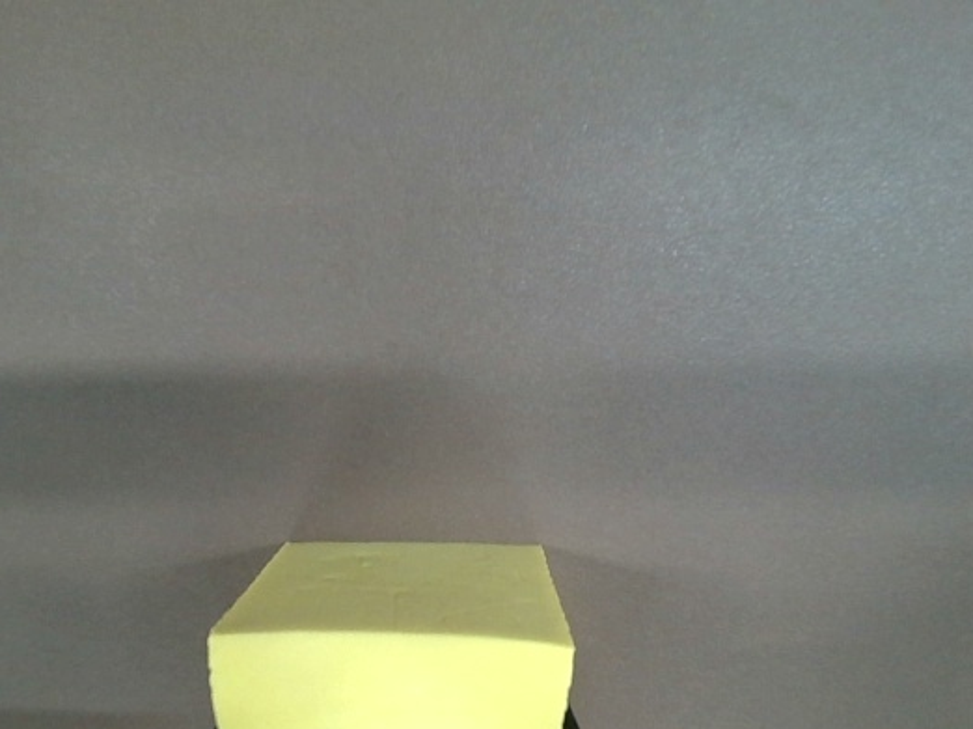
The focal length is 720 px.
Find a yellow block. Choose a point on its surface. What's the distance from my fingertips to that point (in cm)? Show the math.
Where the fingertips would meet: at (402, 713), depth ≈ 16.4 cm
Yellow block: at (390, 679), depth ≈ 11.8 cm
Ahead = object depth − fingertip depth = 11.8 − 16.4 = -4.6 cm
Right of the fingertips ≈ 0.1 cm
Down from the fingertips ≈ -2.2 cm
Straight-line distance = √(ahead² + right² + down²) = √((-4.6)² + 0.1² + (-2.2)²) = 5.1 cm
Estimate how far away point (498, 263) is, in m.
0.164
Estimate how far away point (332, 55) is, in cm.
15.7
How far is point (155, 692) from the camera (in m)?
0.182
